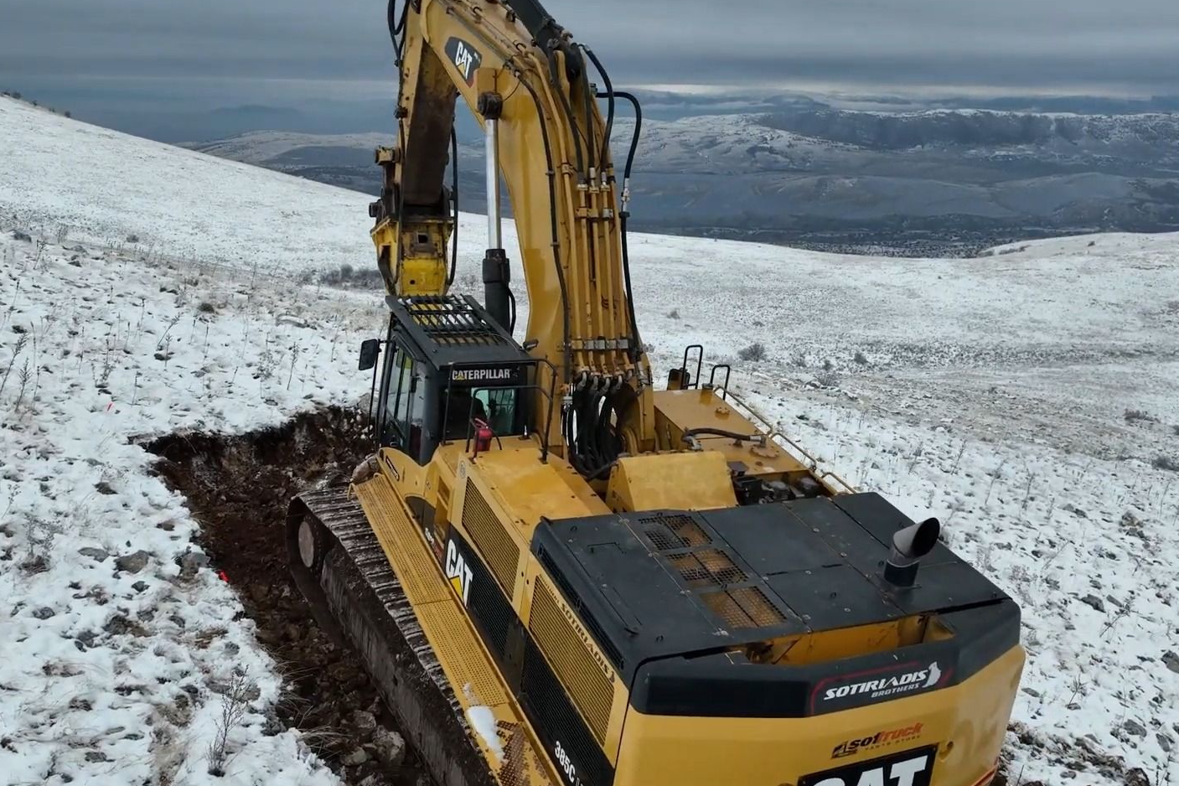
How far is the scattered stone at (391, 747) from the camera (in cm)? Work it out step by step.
Endpoints: (389, 729), (389, 769)
Real size ≈ 30.5 cm
Size in pixels = 769 - 729 = 40 px
Focal length ≈ 970 px
Distance = focal length * real size / size in pixels = 970 * 30.5 / 40 = 739.6 cm
